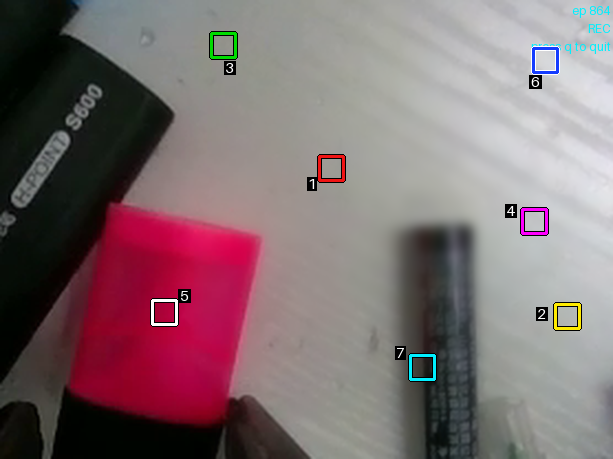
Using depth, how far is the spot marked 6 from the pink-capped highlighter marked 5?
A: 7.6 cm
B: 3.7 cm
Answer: A
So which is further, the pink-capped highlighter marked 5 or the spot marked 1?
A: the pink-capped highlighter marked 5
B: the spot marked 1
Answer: B
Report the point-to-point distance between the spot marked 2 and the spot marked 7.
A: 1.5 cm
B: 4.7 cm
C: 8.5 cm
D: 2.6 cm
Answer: D
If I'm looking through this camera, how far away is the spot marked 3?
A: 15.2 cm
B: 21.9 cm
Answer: A
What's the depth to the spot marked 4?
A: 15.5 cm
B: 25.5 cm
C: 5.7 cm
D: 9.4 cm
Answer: A
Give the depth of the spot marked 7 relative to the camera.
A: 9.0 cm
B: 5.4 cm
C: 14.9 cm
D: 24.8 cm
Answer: C
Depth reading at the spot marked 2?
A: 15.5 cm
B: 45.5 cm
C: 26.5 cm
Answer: A
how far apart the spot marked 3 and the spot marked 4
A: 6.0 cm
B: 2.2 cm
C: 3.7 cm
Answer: A
